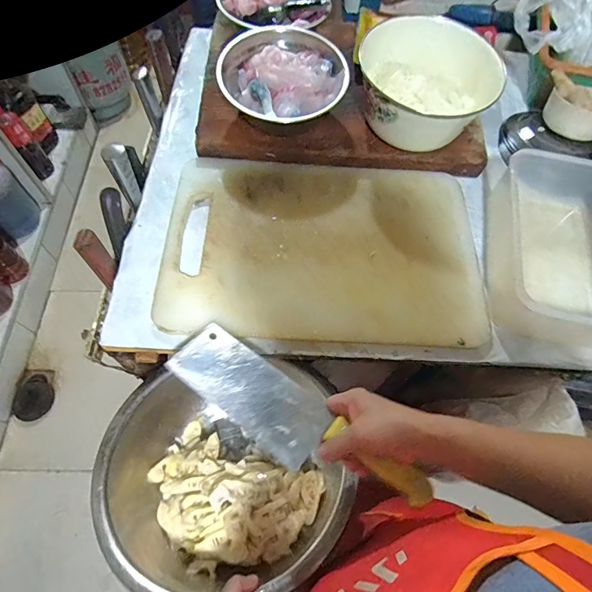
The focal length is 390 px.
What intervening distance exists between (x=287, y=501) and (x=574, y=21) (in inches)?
34.88

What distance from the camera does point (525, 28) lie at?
687 mm

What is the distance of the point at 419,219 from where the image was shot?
577 millimetres

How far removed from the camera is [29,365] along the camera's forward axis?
132.4cm

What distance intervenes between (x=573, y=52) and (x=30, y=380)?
167.1 centimetres

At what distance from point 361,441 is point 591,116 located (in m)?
0.65

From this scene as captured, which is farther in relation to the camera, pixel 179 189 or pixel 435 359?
pixel 179 189

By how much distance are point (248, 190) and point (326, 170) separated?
12.8 cm

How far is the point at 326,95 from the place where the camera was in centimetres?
59.8

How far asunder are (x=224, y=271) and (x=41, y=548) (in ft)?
3.61

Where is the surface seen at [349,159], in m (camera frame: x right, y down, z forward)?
(0.084, -0.216, 0.623)

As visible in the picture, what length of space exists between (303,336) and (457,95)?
1.492 feet

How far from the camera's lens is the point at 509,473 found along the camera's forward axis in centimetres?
33.3

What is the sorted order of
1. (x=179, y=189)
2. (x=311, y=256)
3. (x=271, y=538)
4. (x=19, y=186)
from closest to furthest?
1. (x=271, y=538)
2. (x=311, y=256)
3. (x=179, y=189)
4. (x=19, y=186)

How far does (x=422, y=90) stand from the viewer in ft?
1.98

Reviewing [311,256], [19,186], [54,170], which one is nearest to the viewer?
[311,256]

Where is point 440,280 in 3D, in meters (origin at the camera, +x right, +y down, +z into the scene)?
(0.195, -0.022, 0.531)

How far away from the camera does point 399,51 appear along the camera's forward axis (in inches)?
25.25

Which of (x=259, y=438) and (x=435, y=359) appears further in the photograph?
(x=435, y=359)

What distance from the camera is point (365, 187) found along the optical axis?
604mm

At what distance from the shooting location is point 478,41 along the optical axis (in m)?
0.57

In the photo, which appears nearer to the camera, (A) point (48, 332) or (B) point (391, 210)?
(B) point (391, 210)

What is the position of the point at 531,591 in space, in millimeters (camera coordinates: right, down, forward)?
(102, 128, 170)
